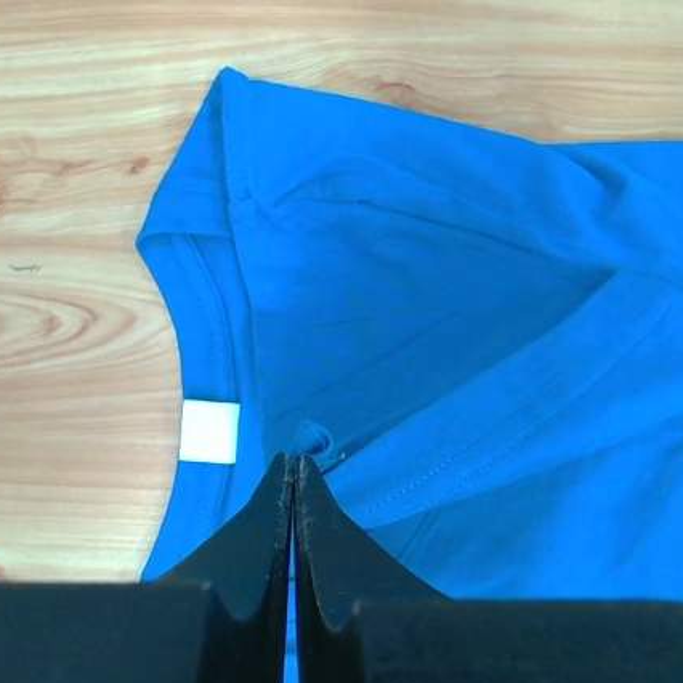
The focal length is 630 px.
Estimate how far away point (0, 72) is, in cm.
26.6
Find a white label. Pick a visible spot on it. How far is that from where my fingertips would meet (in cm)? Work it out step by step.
Where the fingertips would meet: pixel (293, 475), depth: about 14.9 cm
White label: pixel (207, 425), depth: about 26.3 cm
Forward = object depth - fingertip depth = 26.3 - 14.9 = 11.4 cm
Right of the fingertips: about -3.7 cm
Down from the fingertips: about -0.5 cm
Straight-line distance = sqrt(forward^2 + right^2 + down^2) = sqrt(11.4^2 + (-3.7)^2 + (-0.5)^2) = 12.0 cm
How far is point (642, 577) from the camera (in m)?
0.259
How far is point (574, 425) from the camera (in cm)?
24.6
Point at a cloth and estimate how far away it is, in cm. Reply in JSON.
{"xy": [528, 345], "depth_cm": 24.4}
